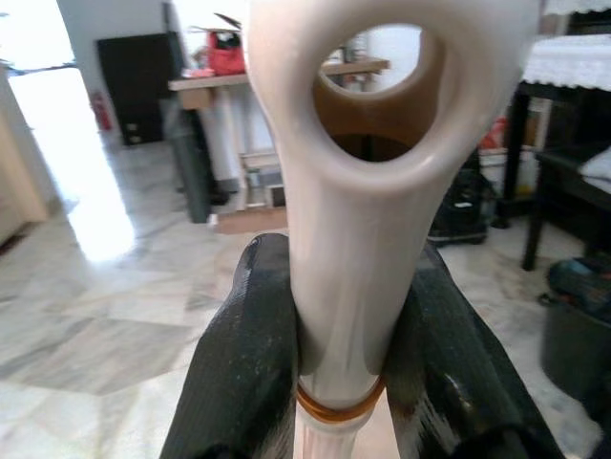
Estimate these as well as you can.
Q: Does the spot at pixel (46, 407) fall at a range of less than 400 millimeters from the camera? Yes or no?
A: No
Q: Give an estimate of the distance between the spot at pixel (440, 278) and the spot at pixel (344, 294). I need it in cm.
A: Around 2.4 centimeters, point to point.
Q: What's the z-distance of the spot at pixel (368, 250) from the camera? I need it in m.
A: 0.056 meters from the camera.
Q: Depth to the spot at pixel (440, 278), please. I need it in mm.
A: The spot at pixel (440, 278) sits about 75 millimeters away.
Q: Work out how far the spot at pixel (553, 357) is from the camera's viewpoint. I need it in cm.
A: Roughly 92.3 centimeters.
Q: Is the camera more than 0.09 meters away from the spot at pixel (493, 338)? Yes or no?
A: No
